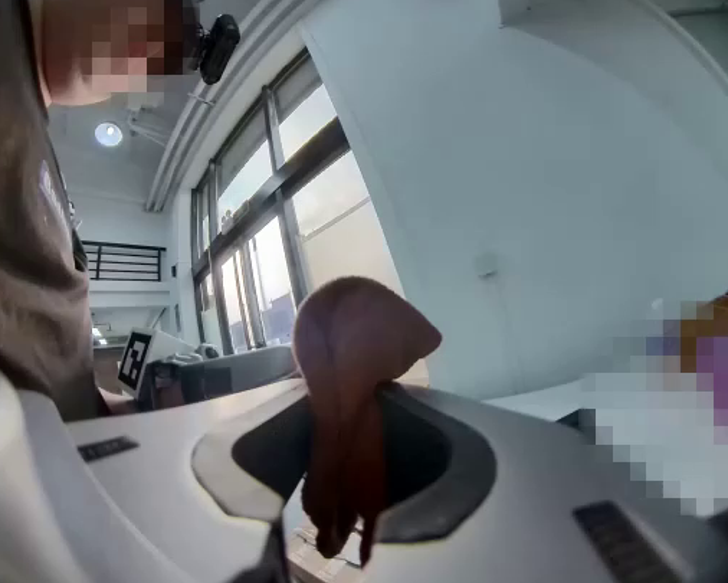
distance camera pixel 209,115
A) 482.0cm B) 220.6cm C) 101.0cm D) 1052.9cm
B
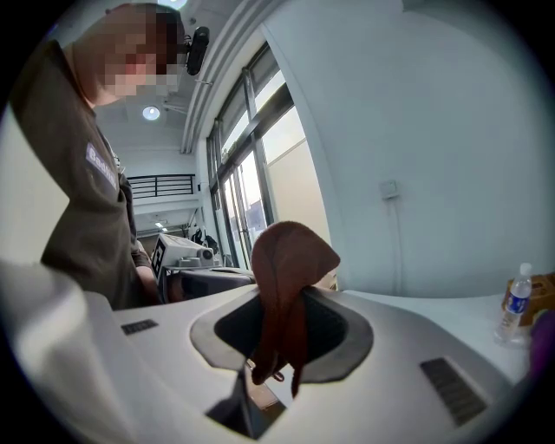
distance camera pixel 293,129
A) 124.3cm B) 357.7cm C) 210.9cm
A
